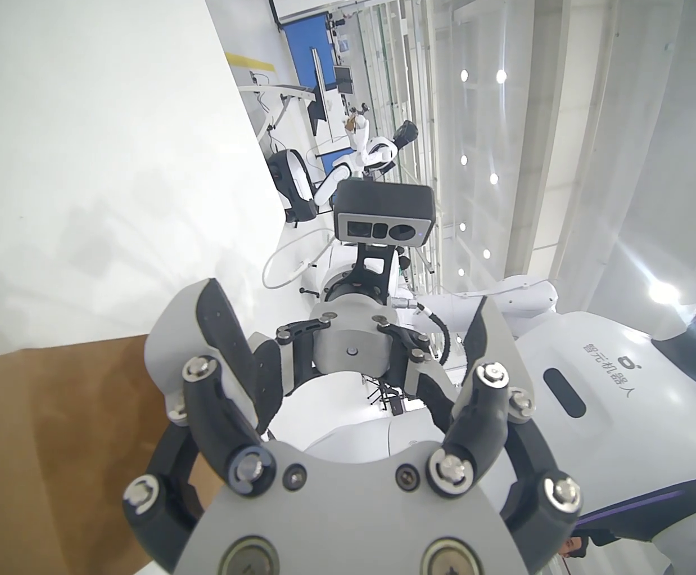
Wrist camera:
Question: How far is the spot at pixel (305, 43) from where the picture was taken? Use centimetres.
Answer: 407.8 centimetres

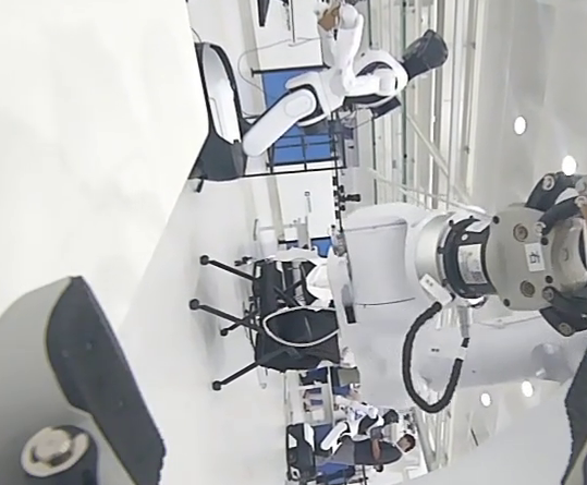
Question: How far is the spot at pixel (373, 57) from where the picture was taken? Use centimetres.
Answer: 269.4 centimetres

